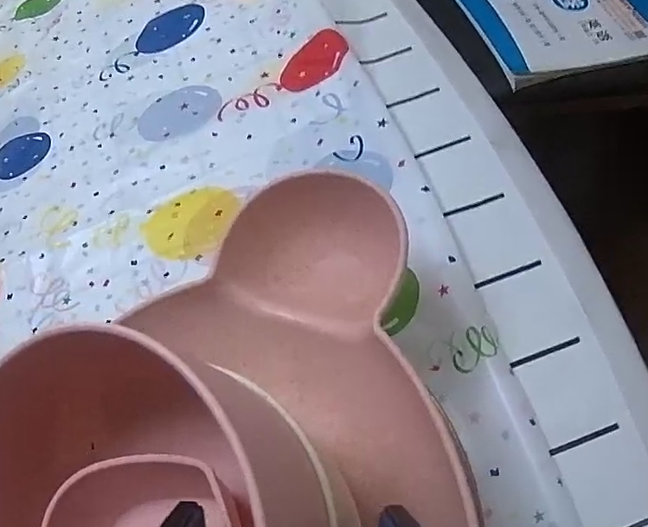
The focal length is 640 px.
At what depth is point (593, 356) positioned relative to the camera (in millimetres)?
233

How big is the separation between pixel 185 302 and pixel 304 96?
0.155 metres

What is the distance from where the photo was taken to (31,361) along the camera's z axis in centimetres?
14.1

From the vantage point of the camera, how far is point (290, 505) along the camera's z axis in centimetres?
11.3

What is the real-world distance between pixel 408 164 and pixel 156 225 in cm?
12.8

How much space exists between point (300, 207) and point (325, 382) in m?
0.063

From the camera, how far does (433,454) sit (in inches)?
6.81

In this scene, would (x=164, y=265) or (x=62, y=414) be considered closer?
(x=62, y=414)

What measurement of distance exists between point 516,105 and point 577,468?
0.574 metres

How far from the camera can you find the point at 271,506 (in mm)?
107

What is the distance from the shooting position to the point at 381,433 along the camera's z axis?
19.2 cm

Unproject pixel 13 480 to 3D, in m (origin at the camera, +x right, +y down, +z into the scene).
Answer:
(-0.082, 0.055, 0.148)

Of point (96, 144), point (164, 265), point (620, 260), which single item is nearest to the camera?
point (164, 265)

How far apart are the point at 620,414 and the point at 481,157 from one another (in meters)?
0.134

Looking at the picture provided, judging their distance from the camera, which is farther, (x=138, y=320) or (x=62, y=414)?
(x=138, y=320)

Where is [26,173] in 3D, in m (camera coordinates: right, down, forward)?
(-0.185, -0.062, 0.374)

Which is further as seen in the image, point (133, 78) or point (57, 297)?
point (133, 78)

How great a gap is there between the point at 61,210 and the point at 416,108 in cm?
20.1

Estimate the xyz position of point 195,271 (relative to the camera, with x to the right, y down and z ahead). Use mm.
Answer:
(-60, 3, 300)

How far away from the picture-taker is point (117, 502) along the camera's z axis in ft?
0.487

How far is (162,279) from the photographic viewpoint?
30.2 centimetres

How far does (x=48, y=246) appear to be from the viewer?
331mm

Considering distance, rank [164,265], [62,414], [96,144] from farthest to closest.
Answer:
[96,144], [164,265], [62,414]
